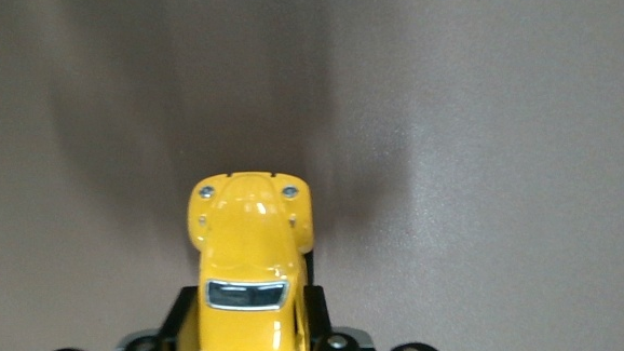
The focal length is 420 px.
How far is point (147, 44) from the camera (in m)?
0.163
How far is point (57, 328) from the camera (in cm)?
19.5
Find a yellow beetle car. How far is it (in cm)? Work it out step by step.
Pixel: (248, 217)
Opposite edges: (199, 291), (302, 291)
Size in the image = 302 - 199 = 103 px
Real size ~ 3.5 cm
Distance from the camera = focal length * real size / size in the image = 420 * 3.5 / 103 = 14.3 cm
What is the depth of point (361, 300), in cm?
17.5
